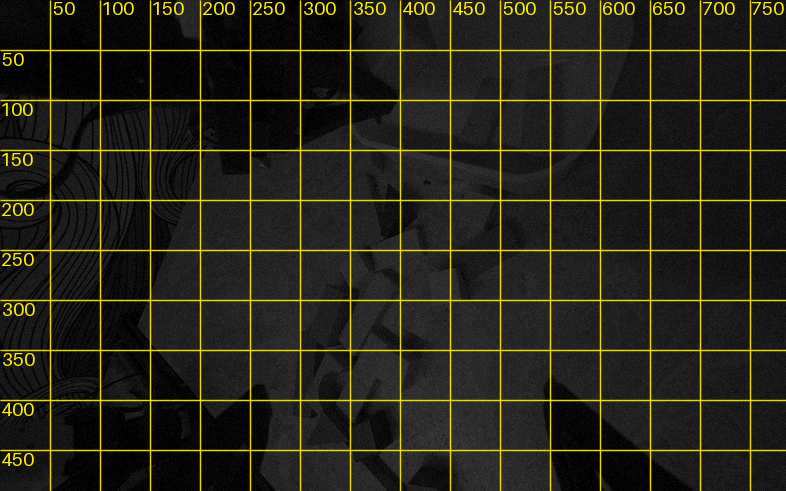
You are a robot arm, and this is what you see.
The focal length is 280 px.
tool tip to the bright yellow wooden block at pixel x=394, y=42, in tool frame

0.5 cm left, 11.3 cm up and 12.5 cm forward, gripper frame.

